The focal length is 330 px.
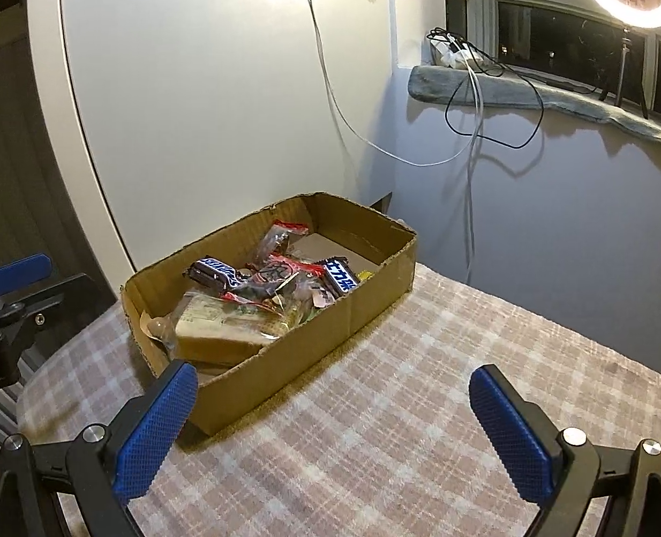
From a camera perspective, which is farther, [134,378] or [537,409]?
[134,378]

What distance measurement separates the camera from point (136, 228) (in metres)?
0.356

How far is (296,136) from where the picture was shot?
0.509 metres

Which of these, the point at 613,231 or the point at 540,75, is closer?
the point at 613,231

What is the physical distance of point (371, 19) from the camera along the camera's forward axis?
0.515 m

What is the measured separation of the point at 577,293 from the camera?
0.586 m

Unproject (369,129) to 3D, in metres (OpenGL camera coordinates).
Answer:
(0.081, 0.292, -0.648)

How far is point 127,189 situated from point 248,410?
0.934ft

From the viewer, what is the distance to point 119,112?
0.282 meters

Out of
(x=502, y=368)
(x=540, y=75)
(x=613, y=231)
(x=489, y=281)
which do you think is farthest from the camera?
(x=540, y=75)

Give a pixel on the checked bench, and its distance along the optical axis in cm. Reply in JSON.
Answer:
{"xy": [382, 468], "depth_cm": 19.7}

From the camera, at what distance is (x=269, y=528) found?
16.2 cm

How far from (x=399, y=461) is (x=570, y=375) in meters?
0.175

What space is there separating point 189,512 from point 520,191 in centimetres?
72.5

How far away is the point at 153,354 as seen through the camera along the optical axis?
241 millimetres

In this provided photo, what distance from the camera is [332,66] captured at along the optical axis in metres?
0.499

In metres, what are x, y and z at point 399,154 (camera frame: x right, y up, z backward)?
(0.165, 0.273, -0.748)

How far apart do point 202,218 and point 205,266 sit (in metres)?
0.162
